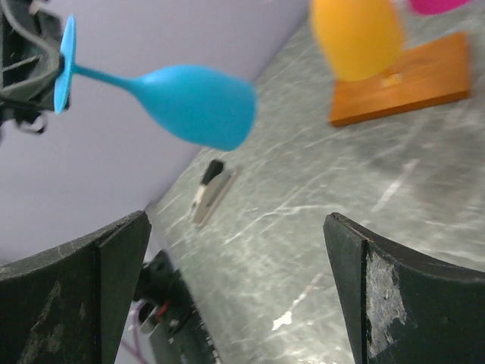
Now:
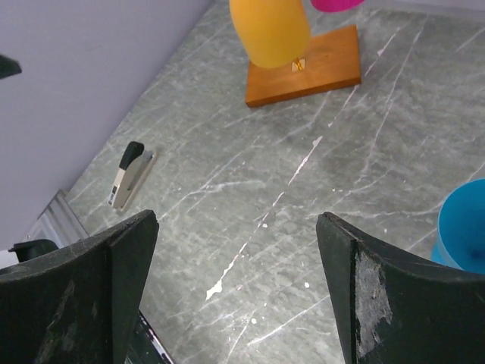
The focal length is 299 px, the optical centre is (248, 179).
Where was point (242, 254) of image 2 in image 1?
[316, 285]
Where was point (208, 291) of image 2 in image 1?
[275, 321]
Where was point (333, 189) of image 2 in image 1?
[429, 222]
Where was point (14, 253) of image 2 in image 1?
hidden
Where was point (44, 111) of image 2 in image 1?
[143, 131]
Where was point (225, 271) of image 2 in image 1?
[295, 301]
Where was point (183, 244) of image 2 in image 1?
[254, 266]
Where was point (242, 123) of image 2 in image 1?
[324, 144]
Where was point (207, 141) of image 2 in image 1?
[286, 161]
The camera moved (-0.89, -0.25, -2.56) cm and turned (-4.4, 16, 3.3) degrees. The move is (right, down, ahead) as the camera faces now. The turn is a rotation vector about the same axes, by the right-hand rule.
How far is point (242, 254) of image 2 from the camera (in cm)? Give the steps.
Same point in image 1: (316, 285)
Lens distortion: small
Without the rotation = (316, 285) rotated by (4.4, -16, -3.3) degrees = (236, 256)
Shift in x = 236 − 242 = -6 px, too small to triangulate
Estimated depth ≈ 47.9 cm
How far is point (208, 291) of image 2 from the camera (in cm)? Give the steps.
Same point in image 1: (275, 321)
Lens distortion: small
Without the rotation = (275, 321) rotated by (4.4, -16, -3.3) degrees = (199, 296)
Shift in x = 199 − 208 = -9 px, too small to triangulate
Estimated depth ≈ 48.1 cm
